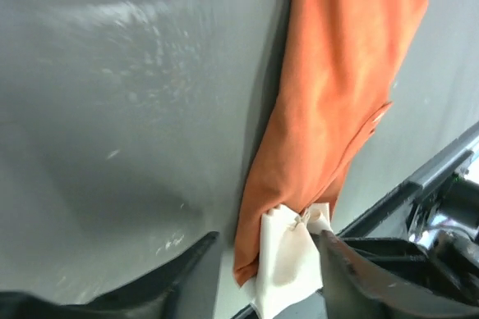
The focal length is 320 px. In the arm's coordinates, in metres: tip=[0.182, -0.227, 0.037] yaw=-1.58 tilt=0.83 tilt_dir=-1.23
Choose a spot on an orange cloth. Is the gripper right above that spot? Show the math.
Orange cloth: at (347, 45)
Where the gripper would land: (238, 217)
Gap right in the image ≈ 0.054 m
Gap up in the image ≈ 0.075 m
Image right, in the arm's axes = (cos(yaw), sin(yaw)) = (cos(-1.58), sin(-1.58)) = (-0.009, -1.000)
Image up, in the arm's axes = (-sin(yaw), cos(yaw)) = (1.000, -0.009)
Move = gap right × image right + gap up × image up = 0.054 × (-0.009, -1.000) + 0.075 × (1.000, -0.009) = (0.075, -0.055) m
Target = tip + move = (0.182, -0.227) + (0.075, -0.055) = (0.257, -0.282) m
Distance to move = √(0.075² + (-0.055)²) = 0.093 m
Lined up (within 0.02 m)? 0.093 ≥ 0.02, so no
